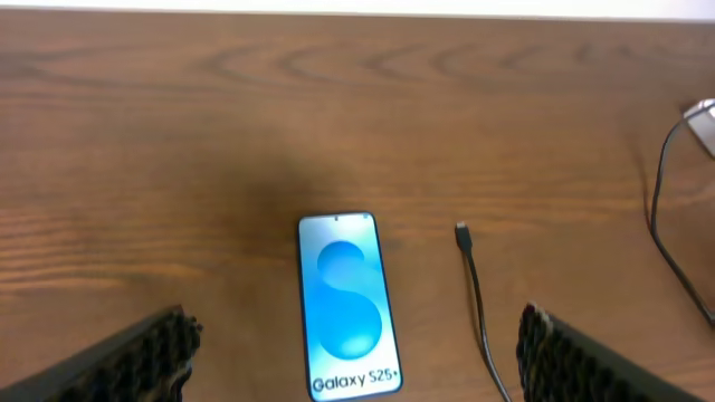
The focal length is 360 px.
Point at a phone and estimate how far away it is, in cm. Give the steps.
Location: (349, 328)
Endpoints: (303, 310), (389, 302)
Span in the image = √((389 - 303)² + (310 - 302)²) = 86 px
Real span ≈ 7.3 cm
Distance from the camera = focal length · real span / span in the image = 360 · 7.3 / 86 = 30.6 cm
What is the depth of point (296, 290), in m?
0.316
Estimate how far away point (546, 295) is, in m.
0.351
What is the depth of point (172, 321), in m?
0.091
